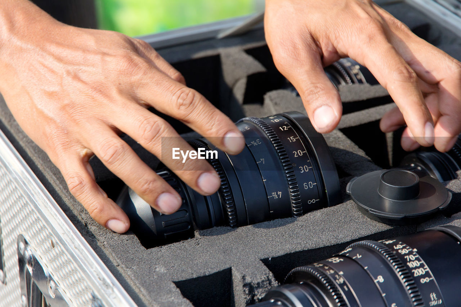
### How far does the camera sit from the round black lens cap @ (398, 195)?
The depth is 48.4 cm.

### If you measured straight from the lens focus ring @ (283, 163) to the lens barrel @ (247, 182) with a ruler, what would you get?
Roughly 3.0 cm in a straight line.

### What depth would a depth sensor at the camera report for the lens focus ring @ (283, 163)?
49.4 cm or so.

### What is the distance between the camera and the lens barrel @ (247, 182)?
It's about 48.7 cm away.

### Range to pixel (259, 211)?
Somewhere near 49.3 cm.

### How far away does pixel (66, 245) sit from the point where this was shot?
Roughly 46.7 cm from the viewpoint.

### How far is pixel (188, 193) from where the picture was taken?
48.8 cm from the camera.

